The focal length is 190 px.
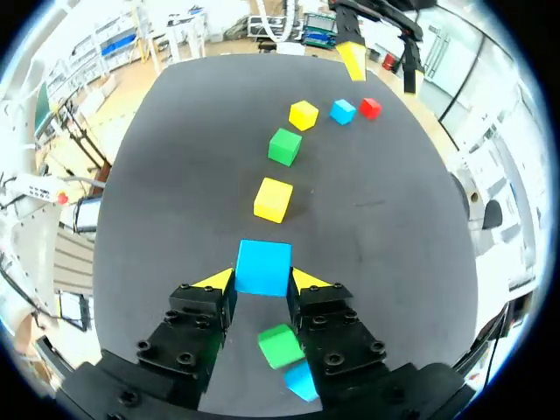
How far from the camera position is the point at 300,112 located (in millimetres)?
238

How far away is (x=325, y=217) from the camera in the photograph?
203mm

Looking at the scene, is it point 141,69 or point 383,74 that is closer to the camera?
point 141,69

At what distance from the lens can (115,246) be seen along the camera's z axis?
165 millimetres

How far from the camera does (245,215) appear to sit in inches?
7.76

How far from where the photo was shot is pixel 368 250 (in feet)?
0.62

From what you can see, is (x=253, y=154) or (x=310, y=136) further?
(x=310, y=136)

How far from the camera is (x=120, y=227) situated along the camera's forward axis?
0.577ft

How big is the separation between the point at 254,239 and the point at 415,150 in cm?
36.1

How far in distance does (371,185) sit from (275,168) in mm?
137

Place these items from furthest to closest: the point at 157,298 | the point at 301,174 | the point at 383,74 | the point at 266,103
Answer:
the point at 383,74 → the point at 266,103 → the point at 301,174 → the point at 157,298

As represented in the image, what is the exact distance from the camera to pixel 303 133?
0.849 feet

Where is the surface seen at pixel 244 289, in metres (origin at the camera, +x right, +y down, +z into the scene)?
(-0.012, 0.047, 0.094)

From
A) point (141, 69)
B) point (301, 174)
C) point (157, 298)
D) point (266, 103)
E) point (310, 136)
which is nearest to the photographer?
point (157, 298)

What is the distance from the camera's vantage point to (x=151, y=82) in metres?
1.70

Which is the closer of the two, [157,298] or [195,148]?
[157,298]

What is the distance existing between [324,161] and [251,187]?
0.11 meters

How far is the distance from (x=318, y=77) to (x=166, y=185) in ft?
1.31

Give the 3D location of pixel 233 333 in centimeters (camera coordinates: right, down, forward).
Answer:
(-3.3, 12.6, 14.4)

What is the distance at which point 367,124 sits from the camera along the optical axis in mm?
290

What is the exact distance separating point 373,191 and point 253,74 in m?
0.34

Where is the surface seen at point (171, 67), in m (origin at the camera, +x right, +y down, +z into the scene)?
(-0.265, -0.378, 0.360)

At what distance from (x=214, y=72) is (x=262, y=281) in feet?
1.44
